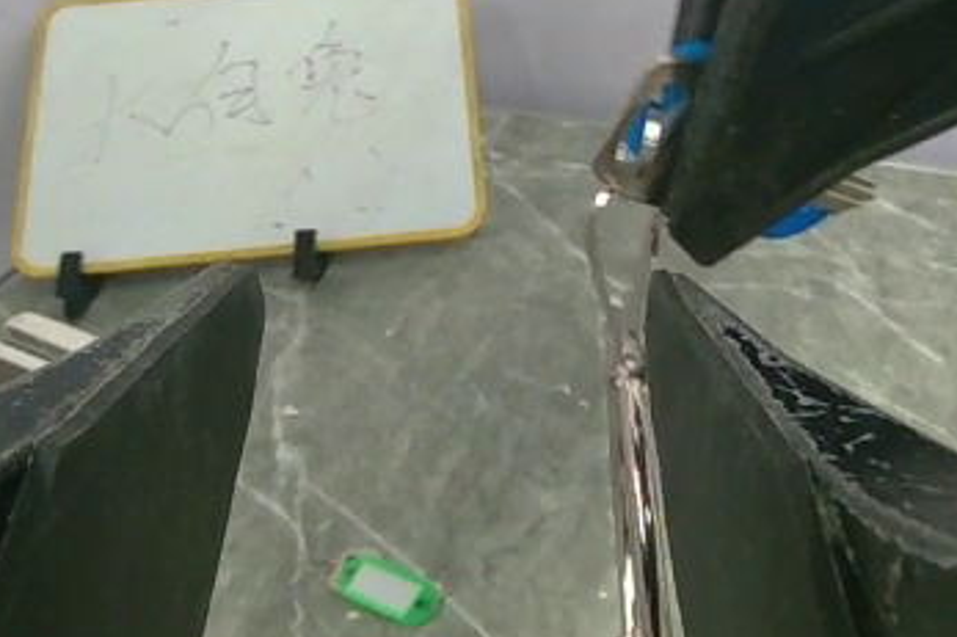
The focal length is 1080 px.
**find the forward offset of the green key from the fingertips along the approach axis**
0.081 meters or so.

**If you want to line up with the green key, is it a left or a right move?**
Left, judging by the image.

